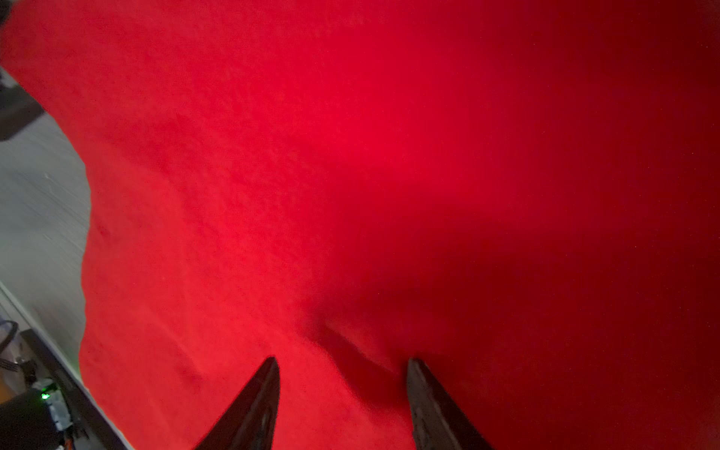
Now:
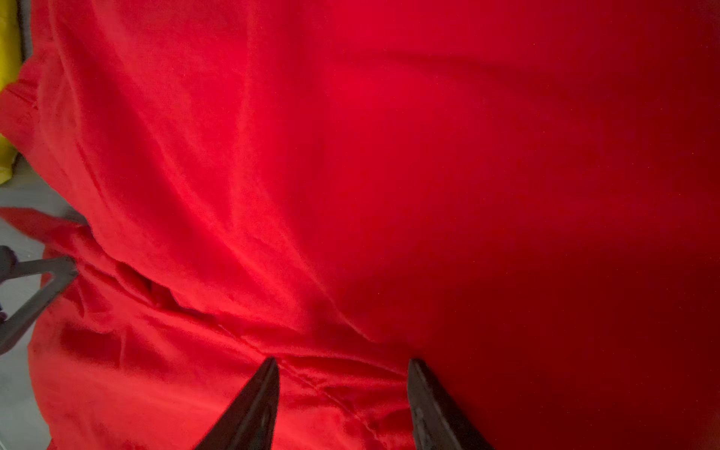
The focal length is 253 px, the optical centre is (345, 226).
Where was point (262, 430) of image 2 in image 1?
on the gripper
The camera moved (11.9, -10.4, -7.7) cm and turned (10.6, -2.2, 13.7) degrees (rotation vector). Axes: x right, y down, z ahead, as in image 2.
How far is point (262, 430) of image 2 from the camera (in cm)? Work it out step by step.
In image 1: it moves with the camera, so can't triangulate
Depth by eye ≈ 8.2 cm
